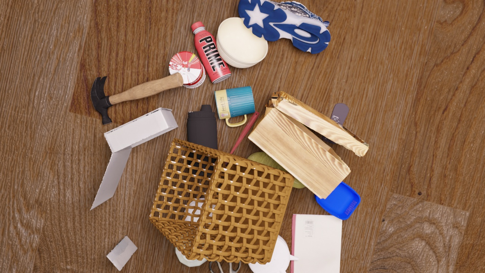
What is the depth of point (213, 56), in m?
0.975
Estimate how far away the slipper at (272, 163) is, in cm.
101.9
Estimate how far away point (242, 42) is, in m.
0.949
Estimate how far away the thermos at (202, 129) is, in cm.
100.5
